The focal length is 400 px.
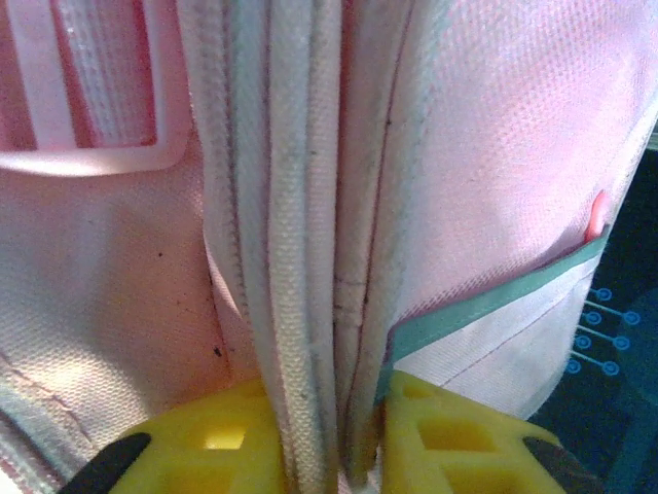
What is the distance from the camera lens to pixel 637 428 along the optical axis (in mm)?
486

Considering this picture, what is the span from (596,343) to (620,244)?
14.4 cm

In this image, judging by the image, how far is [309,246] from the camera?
0.063 meters

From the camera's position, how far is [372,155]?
62 millimetres

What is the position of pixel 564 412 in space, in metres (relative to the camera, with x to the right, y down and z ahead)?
(0.313, 0.219, 0.524)

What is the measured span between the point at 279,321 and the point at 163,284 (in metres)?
0.029

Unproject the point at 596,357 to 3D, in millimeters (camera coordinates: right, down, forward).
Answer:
(357, 148, 527)

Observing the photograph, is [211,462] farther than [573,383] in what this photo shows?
No

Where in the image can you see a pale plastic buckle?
(93, 160)

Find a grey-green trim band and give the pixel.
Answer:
(494, 304)

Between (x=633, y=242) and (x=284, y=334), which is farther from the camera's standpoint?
(x=633, y=242)

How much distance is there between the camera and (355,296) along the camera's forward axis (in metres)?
0.070

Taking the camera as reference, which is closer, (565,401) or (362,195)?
(362,195)

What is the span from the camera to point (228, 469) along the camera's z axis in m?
0.055

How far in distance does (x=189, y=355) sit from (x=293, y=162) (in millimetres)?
52

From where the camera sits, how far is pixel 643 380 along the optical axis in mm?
498

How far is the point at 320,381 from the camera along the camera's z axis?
0.228ft

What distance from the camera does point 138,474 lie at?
0.055m
